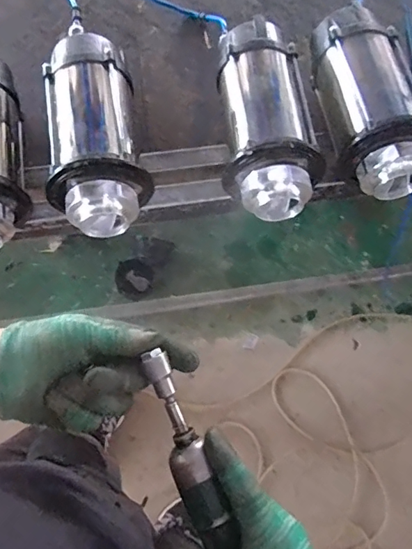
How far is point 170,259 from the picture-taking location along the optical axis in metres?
1.504

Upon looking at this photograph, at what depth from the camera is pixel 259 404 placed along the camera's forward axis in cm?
141.9

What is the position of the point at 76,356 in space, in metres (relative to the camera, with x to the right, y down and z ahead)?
(-0.101, 0.064, 0.359)

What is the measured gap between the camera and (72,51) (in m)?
0.670

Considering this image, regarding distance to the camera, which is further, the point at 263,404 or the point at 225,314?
the point at 225,314

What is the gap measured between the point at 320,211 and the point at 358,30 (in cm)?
109.6

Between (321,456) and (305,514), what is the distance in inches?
6.47

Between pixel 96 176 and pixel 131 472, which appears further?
pixel 131 472

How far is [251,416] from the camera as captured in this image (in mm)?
1418

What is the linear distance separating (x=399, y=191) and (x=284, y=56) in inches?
10.40

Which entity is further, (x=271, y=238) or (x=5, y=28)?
(x=271, y=238)

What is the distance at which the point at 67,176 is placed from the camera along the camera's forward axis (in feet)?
1.912

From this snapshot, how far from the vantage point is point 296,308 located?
5.047 feet

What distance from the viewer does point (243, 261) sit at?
70.83 inches

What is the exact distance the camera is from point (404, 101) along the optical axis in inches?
26.34

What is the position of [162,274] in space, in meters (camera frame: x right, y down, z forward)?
(-0.142, 0.001, 1.498)

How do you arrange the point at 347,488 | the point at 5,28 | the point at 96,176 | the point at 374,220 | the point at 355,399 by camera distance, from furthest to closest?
the point at 374,220 > the point at 355,399 > the point at 347,488 > the point at 5,28 > the point at 96,176

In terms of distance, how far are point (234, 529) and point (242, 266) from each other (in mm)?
1477

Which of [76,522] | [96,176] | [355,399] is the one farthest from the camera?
[355,399]

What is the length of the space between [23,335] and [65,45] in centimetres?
50.7

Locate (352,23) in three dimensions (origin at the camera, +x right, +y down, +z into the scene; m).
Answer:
(0.224, -0.383, 0.685)

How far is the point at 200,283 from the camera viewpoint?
5.272 ft

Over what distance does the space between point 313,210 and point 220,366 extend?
2.301ft
